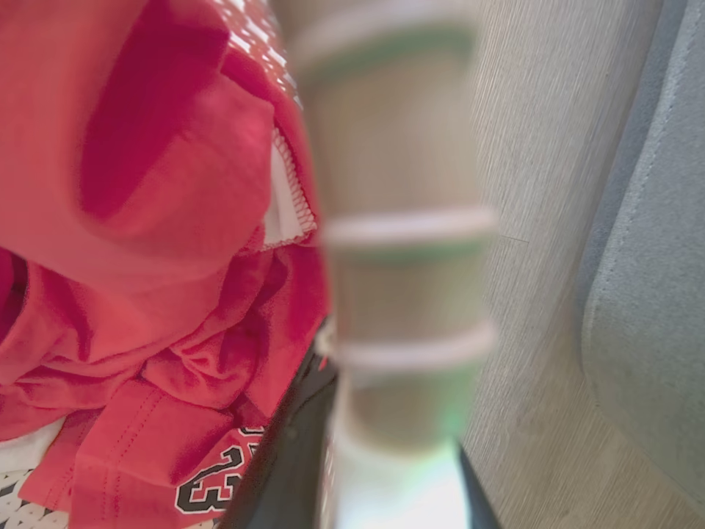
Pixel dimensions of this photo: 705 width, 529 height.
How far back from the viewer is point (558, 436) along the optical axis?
36.2cm

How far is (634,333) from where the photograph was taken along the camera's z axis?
189 millimetres

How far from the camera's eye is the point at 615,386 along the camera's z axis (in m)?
0.20

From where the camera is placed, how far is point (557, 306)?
335 millimetres

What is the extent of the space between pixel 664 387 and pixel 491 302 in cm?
17.8

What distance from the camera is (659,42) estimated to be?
237 mm

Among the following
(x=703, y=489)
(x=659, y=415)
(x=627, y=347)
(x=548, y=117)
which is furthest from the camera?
(x=548, y=117)

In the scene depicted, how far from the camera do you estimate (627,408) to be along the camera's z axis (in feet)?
0.60

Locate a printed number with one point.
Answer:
[211, 481]

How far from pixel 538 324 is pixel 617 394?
152 mm

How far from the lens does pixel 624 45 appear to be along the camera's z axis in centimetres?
29.0

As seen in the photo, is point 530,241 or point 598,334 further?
point 530,241

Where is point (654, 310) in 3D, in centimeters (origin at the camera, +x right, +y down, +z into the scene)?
(15.5, 2.3, 18.0)

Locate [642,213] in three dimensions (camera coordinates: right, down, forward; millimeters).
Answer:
(170, -30, 207)

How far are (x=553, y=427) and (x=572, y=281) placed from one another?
6.01 inches

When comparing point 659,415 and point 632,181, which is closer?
point 659,415

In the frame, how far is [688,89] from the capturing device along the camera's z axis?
0.641 feet

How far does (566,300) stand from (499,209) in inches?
4.27
